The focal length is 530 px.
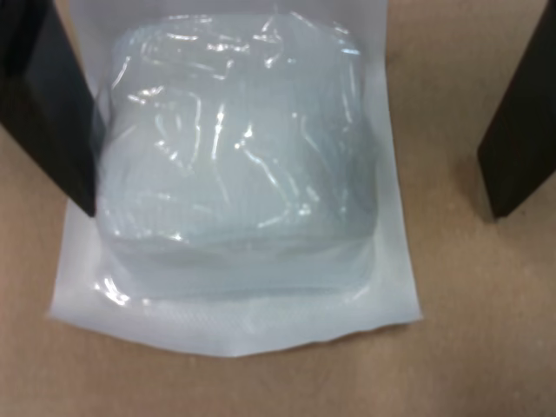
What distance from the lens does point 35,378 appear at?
0.107 meters

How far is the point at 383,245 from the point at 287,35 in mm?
48

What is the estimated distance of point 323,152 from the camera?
100 millimetres

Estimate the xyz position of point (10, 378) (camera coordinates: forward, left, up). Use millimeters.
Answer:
(107, 53, -34)

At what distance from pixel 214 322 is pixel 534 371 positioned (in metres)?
0.064

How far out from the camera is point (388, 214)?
119mm

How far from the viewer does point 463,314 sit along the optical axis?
11.0 centimetres

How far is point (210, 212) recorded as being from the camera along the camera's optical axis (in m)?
0.096

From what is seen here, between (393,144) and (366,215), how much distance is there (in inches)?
1.21

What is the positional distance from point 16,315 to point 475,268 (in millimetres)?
96

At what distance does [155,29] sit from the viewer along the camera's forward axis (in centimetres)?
10.8

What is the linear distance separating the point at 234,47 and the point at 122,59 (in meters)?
0.022

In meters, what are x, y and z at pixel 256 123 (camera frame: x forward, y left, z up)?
(0.100, 0.004, 0.016)

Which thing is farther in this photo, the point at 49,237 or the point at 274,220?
the point at 49,237

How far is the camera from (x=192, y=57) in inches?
4.14

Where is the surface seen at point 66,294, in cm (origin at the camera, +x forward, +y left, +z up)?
(11.2, 4.4, -1.8)

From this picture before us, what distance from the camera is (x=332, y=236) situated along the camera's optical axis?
0.322 feet

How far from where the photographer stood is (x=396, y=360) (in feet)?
0.351

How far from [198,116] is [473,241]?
0.210ft
